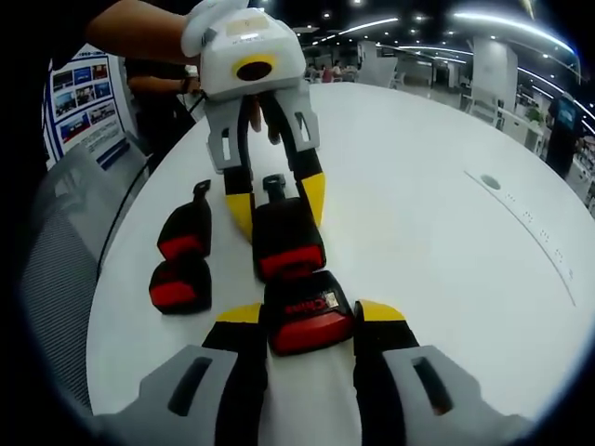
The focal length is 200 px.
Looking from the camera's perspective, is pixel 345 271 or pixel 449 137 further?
pixel 449 137

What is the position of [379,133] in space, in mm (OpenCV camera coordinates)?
(151, -171, 339)

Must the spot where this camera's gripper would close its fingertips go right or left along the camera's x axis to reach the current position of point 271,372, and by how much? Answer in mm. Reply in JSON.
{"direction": "left", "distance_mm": 24}

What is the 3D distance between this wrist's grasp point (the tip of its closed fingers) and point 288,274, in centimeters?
2.9

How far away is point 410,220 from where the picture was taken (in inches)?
7.11

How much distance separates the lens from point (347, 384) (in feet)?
0.283

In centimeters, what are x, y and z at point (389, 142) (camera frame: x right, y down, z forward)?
(15.3, -13.7, 30.6)

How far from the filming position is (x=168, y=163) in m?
0.404

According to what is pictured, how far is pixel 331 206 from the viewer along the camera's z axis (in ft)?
0.682

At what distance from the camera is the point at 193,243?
15.3 cm

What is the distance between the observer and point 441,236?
16.1 cm

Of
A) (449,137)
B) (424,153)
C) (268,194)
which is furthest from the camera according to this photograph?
(449,137)

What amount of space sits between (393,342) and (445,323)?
0.268 ft

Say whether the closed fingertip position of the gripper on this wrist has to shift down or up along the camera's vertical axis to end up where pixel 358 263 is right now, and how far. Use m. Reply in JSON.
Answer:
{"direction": "up", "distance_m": 0.027}

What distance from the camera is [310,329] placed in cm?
9.5

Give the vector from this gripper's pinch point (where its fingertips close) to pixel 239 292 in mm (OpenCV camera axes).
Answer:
(-54, -5, 17)

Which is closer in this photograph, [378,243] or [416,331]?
[416,331]

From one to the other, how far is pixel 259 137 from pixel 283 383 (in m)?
0.421

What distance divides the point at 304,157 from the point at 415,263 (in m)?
0.131

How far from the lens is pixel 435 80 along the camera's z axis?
278.1 centimetres

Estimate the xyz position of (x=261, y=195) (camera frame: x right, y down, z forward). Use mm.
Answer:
(-49, -29, 231)

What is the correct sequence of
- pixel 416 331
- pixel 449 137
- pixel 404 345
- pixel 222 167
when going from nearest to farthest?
pixel 404 345 → pixel 416 331 → pixel 222 167 → pixel 449 137

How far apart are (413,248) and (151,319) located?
0.812 feet

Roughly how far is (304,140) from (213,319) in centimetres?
16.1

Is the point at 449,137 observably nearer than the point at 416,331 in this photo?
No

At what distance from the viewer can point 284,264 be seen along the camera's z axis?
0.422 feet

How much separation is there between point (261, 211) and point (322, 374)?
13.6 cm
